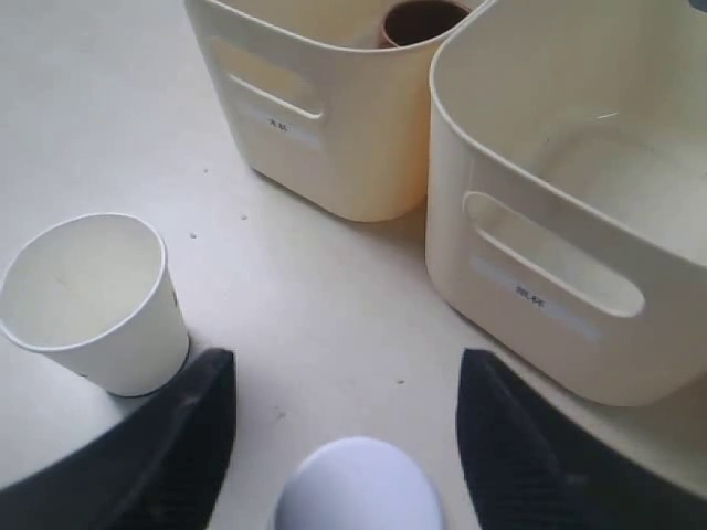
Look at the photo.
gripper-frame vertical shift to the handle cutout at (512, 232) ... 4.7 cm down
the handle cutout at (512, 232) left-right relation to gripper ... right
